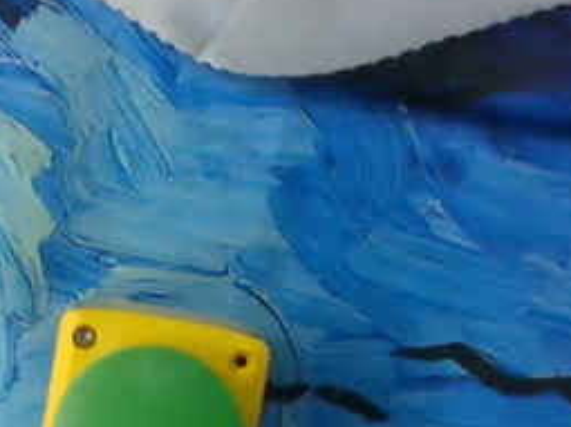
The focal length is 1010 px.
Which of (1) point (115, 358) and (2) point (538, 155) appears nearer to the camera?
(1) point (115, 358)

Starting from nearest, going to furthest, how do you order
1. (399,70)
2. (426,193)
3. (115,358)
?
1. (115,358)
2. (399,70)
3. (426,193)

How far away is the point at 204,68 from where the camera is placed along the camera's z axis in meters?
0.392

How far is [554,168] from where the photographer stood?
40.8cm

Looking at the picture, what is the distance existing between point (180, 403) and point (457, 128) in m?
0.165

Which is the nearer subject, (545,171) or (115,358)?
(115,358)

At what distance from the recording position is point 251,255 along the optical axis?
1.290 feet

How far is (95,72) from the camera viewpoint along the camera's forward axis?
38.6cm

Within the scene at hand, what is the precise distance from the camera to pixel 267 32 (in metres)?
0.388

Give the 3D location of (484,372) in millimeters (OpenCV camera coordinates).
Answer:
(76, 62, 405)

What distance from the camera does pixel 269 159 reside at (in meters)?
0.393

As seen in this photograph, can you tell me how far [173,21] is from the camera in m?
0.387

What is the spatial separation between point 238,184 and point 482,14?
4.26 inches

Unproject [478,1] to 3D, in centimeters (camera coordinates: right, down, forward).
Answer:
(6.9, -7.8, 39.1)

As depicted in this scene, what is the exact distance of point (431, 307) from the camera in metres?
0.402

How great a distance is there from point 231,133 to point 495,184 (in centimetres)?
10.3

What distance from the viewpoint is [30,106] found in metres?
0.380

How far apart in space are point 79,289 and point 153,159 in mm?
58

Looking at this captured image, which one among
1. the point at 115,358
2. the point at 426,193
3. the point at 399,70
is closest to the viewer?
the point at 115,358

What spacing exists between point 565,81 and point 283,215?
113mm

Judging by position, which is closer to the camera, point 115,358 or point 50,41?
point 115,358

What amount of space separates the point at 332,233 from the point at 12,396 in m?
0.139

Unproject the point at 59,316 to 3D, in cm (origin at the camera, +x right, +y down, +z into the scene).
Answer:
(-8.7, 4.0, 38.3)
